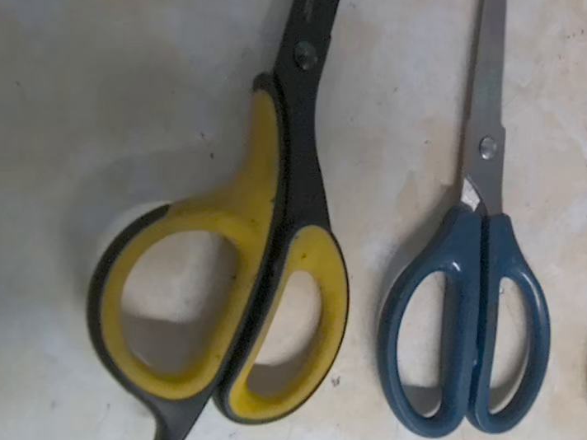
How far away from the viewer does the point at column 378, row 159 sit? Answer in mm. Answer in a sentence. The camera is separated from the point at column 378, row 159 by 174 mm.
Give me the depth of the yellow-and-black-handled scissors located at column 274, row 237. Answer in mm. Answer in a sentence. The depth of the yellow-and-black-handled scissors located at column 274, row 237 is 154 mm.
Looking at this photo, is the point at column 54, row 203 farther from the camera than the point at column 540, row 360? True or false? False
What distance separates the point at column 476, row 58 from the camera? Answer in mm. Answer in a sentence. The point at column 476, row 58 has a depth from the camera of 183 mm.
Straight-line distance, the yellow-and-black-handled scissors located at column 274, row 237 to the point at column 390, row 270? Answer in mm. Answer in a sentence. As the crow flies, the yellow-and-black-handled scissors located at column 274, row 237 to the point at column 390, row 270 is 42 mm.
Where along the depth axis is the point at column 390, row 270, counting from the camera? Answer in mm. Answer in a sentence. The distance from the camera to the point at column 390, row 270 is 175 mm.
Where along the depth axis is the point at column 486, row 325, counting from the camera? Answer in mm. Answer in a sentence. The distance between the lens and the point at column 486, row 325 is 172 mm.
